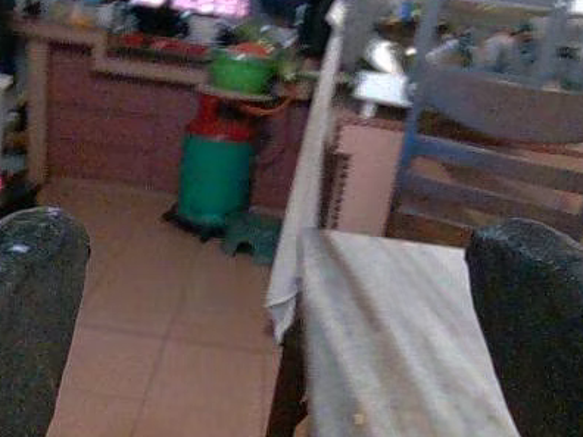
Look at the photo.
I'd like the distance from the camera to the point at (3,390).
6.6 centimeters
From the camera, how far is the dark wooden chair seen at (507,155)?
110.8 centimeters
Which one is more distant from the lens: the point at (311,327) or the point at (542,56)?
The point at (542,56)
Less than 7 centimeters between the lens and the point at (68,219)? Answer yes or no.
No
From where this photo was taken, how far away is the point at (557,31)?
113.7 centimeters
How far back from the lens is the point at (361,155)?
120.3 centimeters
